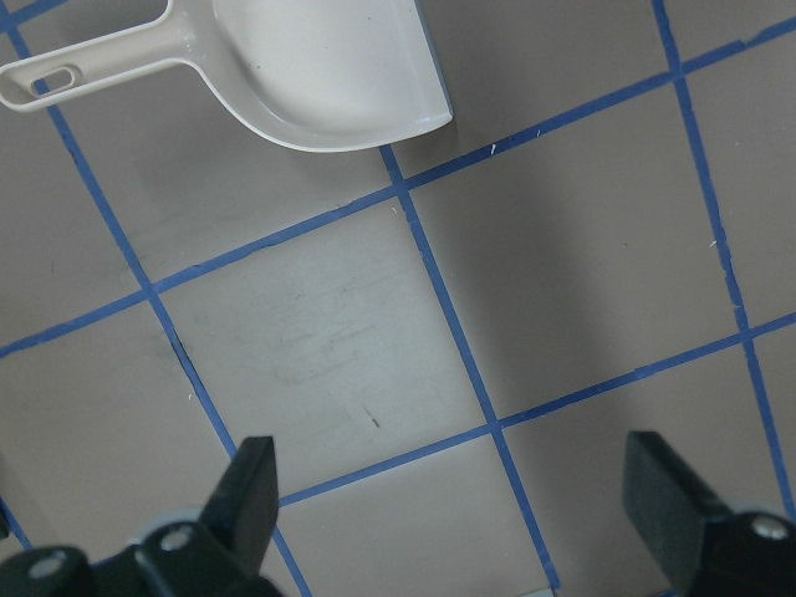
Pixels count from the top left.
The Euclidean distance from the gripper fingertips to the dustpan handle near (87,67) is 38.0 centimetres.
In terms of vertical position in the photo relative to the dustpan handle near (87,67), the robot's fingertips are further down.
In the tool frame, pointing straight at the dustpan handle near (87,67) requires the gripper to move up.
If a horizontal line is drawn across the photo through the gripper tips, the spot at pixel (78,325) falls above it.
